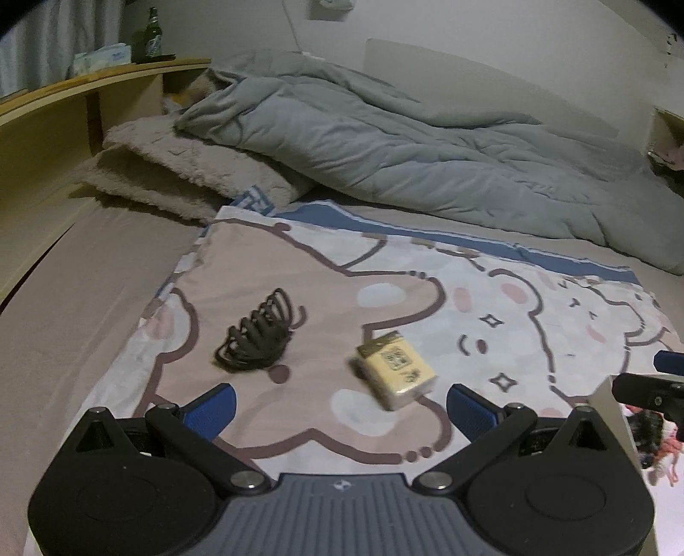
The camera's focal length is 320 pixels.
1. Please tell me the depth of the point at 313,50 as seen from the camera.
Approx. 82.4 centimetres.
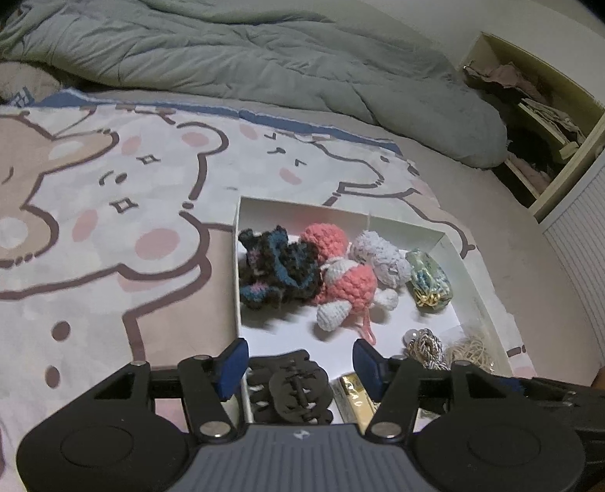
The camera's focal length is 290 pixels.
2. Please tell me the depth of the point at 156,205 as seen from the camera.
Approx. 31.2 centimetres.
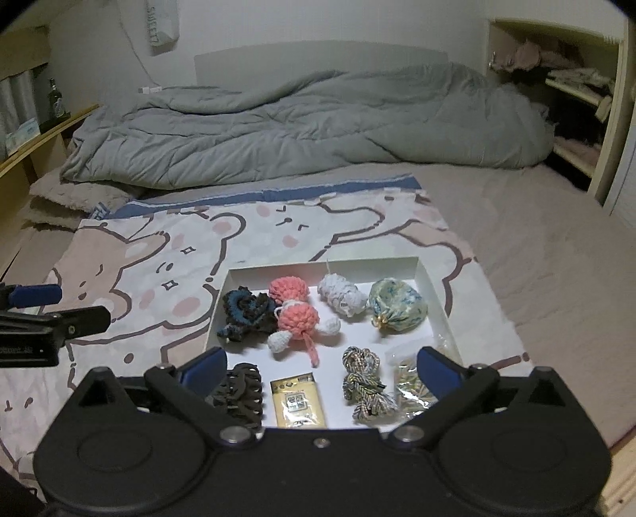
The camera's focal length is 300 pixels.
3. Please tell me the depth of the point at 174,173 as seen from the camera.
Approx. 77.5 centimetres.
